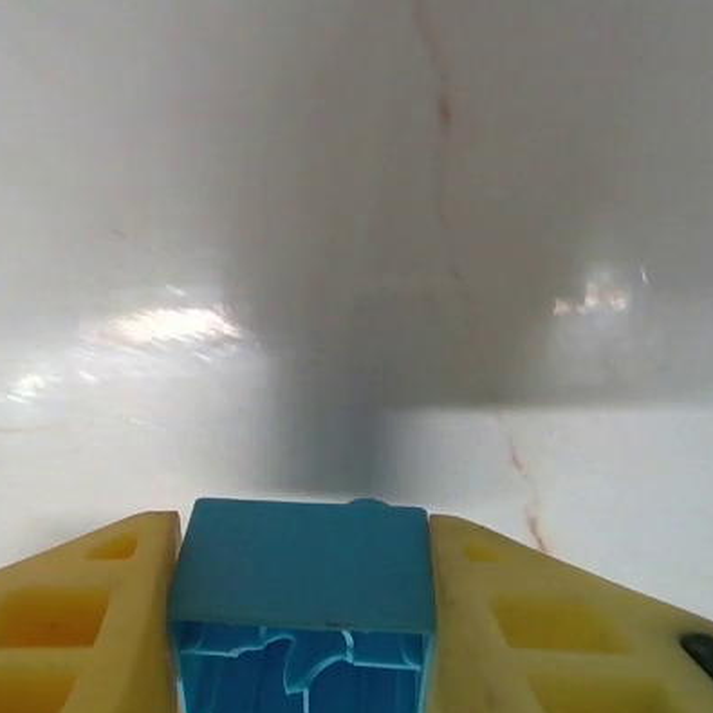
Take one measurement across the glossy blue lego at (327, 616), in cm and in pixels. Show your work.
True size ≈ 2.5 cm
Endpoints: (172, 616), (434, 616)
Size in the image = 434 - 172 = 262 px
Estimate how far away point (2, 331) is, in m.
0.122
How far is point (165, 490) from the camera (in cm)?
13.2
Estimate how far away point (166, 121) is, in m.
0.100
